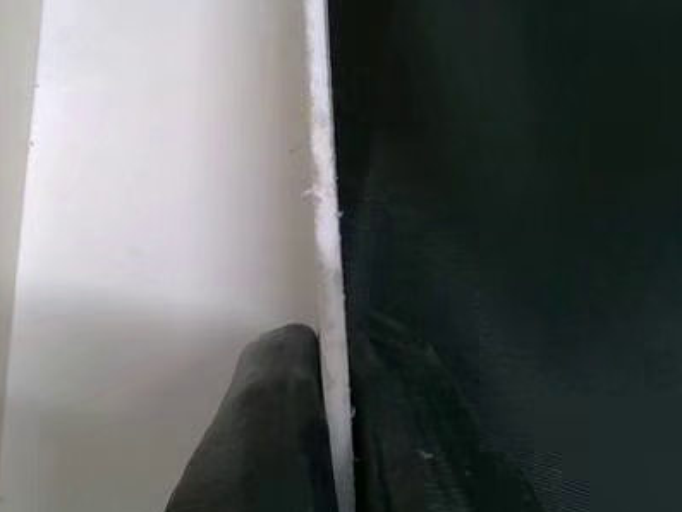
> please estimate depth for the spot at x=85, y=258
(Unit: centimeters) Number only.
14.9
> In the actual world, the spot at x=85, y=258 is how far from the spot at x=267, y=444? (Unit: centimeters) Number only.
10.0
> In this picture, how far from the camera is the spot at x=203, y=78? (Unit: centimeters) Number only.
17.1
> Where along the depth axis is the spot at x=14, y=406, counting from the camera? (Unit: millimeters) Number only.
134
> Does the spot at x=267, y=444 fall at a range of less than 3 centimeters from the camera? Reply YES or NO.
NO
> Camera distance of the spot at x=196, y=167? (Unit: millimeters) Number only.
160
